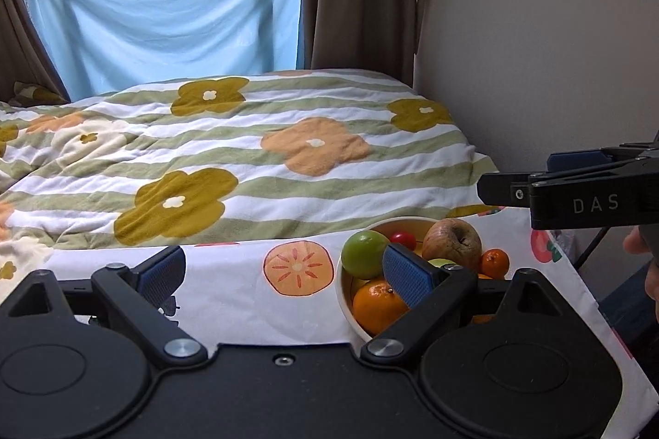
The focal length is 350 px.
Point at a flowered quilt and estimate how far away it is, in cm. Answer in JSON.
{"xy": [299, 152], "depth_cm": 89.4}
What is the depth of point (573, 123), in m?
0.654
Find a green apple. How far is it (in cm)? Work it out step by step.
Location: (363, 249)
Edges: (357, 278), (369, 230)
Span in pixels = √((369 − 357)² + (278 − 230)²) = 49 px
True span ≈ 4.9 cm
Depth = focal length × true span ÷ span in pixels = 350 × 4.9 ÷ 49 = 35.0 cm
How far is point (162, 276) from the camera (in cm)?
12.2
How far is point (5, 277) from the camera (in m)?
0.544
